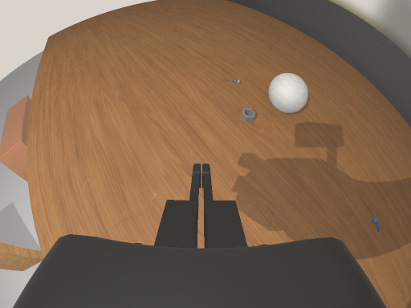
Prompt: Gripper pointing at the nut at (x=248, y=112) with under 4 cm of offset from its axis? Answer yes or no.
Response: no

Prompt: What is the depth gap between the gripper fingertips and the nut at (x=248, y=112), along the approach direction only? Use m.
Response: 0.146 m

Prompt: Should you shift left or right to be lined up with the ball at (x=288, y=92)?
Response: right

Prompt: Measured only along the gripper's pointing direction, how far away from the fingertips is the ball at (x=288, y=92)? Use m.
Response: 0.122 m

